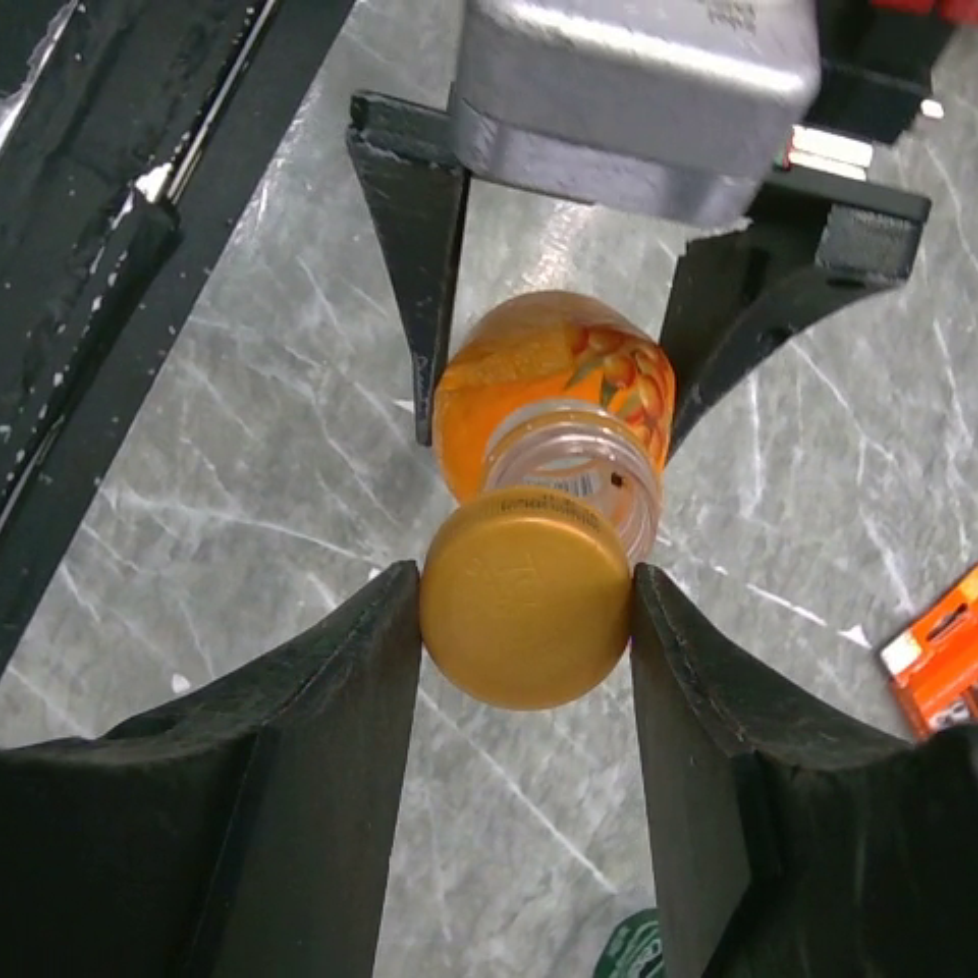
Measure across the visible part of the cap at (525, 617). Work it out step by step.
True span ≈ 4.1 cm
Opposite edges: (525, 485), (525, 708)
Apparent span = 708 - 485 = 223 px
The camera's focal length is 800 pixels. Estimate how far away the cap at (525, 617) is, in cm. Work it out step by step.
Depth = focal length · true span / apparent span = 800 · 4.1 / 223 = 14.7 cm
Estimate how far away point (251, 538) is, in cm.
39.3
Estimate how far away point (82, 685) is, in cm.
38.0
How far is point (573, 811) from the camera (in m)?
0.457
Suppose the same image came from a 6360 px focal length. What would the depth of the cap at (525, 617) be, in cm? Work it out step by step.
Depth = focal length · true span / apparent span = 6360 · 4.1 / 223 = 116.9 cm
